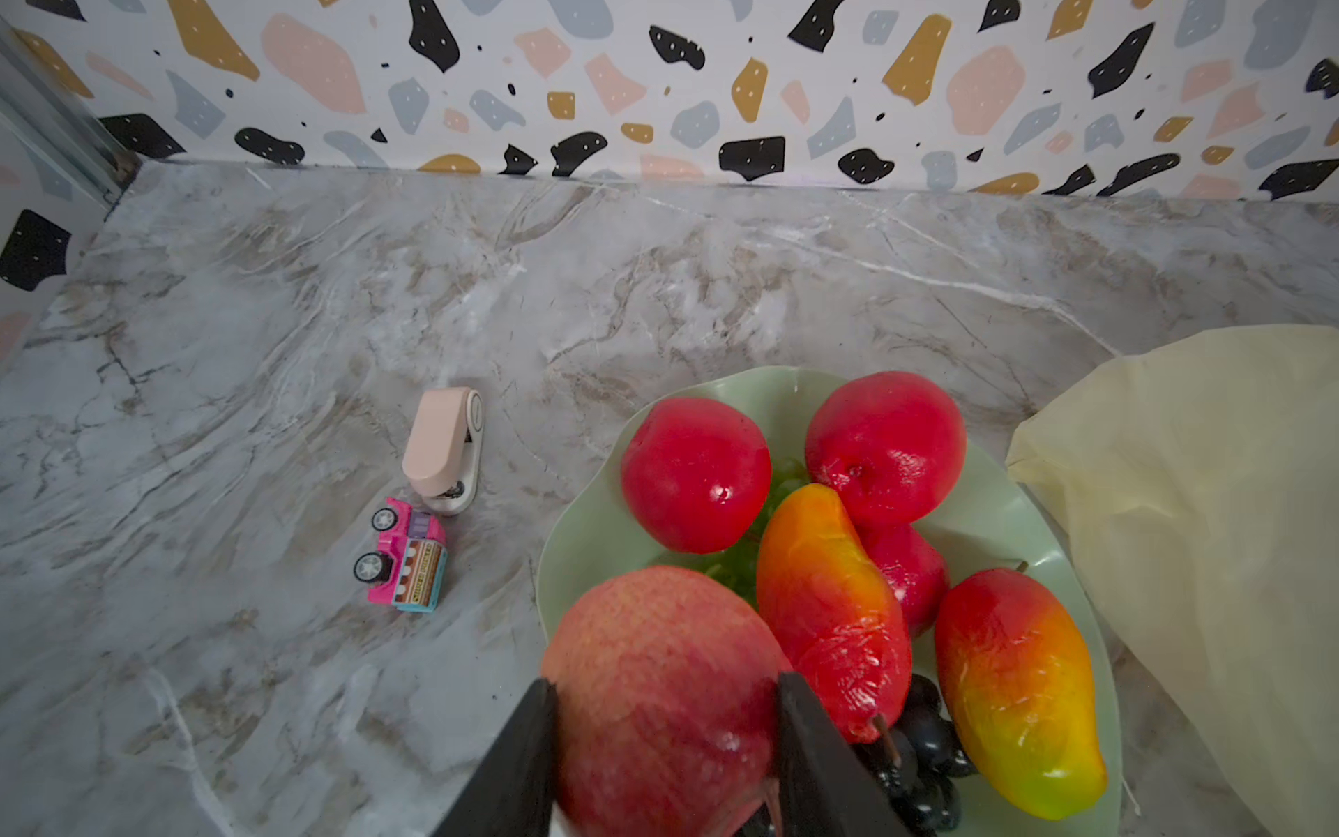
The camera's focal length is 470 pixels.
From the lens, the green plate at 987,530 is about 21 cm away.
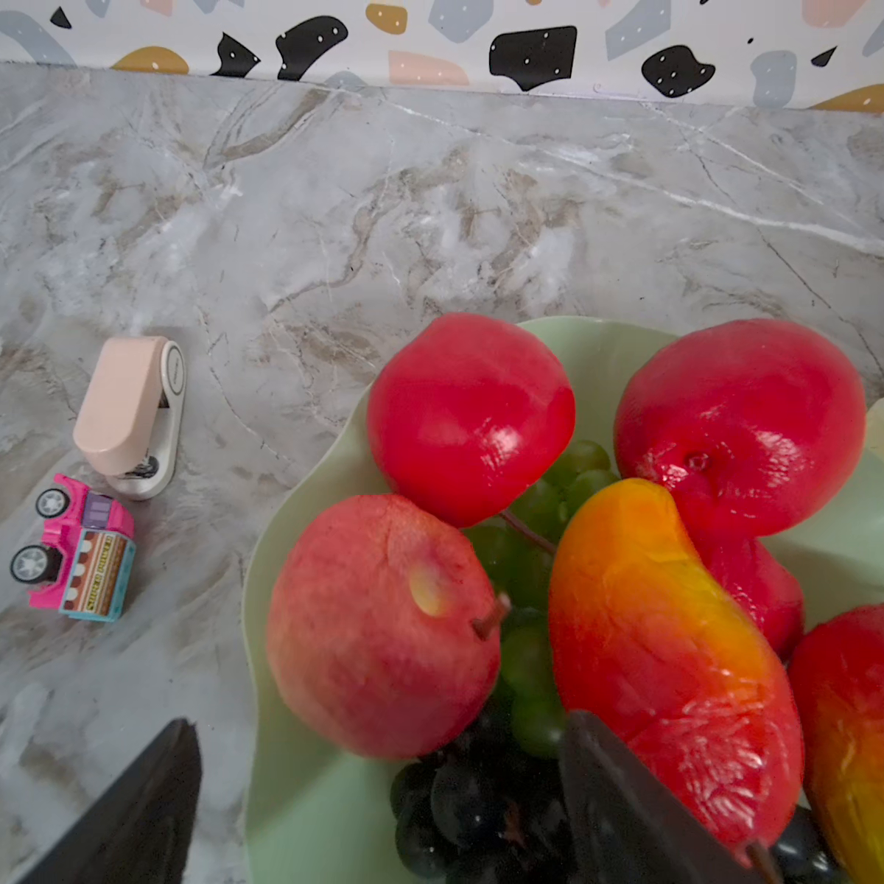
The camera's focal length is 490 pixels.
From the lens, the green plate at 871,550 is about 16 cm away.
